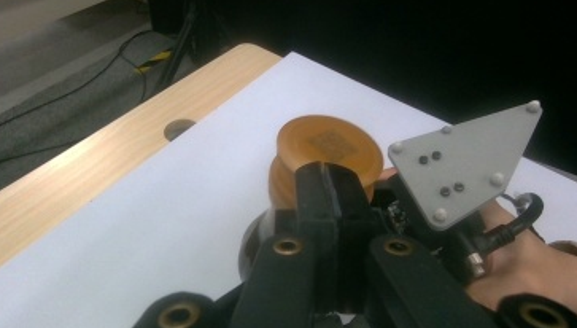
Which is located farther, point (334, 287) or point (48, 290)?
point (48, 290)

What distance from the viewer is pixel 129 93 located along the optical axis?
5.013 feet

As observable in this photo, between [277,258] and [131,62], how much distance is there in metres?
1.84

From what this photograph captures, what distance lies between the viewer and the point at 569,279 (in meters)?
0.20

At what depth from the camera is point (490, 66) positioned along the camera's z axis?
35.33 inches

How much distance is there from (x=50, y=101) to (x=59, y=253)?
54.96 inches

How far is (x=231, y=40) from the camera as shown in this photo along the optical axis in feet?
4.84

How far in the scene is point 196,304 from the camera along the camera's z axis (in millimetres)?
60

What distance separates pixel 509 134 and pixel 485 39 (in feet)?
2.79

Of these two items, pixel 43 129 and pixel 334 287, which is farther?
pixel 43 129

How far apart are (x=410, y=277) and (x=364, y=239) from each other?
0.02 m

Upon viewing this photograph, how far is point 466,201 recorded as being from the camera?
0.507 ft

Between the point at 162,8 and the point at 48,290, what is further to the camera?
the point at 162,8

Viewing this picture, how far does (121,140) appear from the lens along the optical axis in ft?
1.50

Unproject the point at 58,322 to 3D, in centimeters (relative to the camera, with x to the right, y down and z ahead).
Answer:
(-19.8, 13.6, 29.0)

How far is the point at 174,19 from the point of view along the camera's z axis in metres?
1.57

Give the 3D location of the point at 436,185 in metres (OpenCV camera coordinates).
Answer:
(0.070, 0.010, 0.162)

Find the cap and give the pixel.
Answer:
[321,144]
